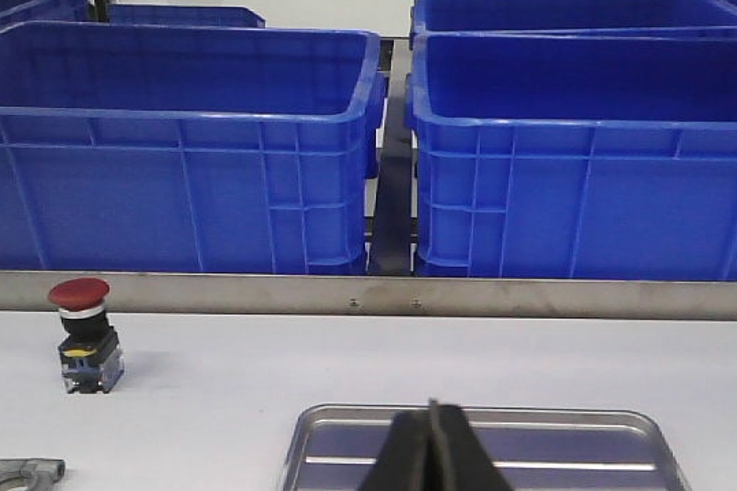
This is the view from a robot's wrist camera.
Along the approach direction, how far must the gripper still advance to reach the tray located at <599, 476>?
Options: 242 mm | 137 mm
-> 242 mm
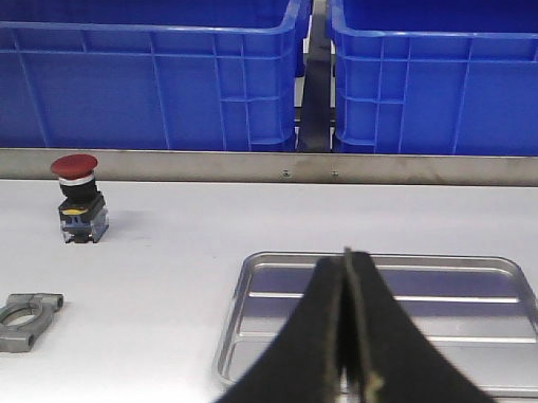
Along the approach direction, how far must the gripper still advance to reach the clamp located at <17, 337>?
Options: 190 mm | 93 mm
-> 190 mm
